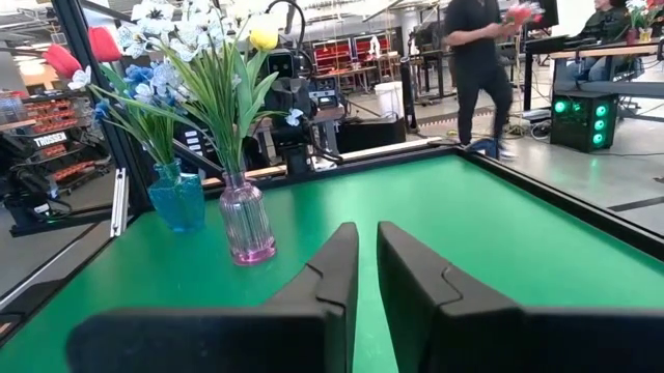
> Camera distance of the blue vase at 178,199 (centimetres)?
57.2 cm
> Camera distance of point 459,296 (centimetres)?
6.1 cm
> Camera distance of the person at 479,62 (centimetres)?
247.1 cm
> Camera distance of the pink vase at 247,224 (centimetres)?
45.6 cm
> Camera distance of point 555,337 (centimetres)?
3.5 cm
